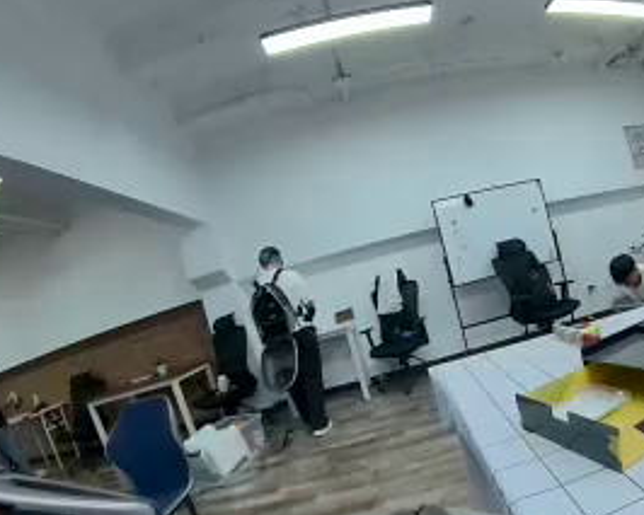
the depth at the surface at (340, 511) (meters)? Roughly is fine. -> 1.59 meters
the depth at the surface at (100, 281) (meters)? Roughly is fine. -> 4.13 meters
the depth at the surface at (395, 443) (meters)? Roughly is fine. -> 2.19 meters
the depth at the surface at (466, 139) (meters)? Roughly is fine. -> 3.79 meters
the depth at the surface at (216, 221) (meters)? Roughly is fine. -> 4.19 meters
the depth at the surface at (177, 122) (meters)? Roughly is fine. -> 3.93 meters
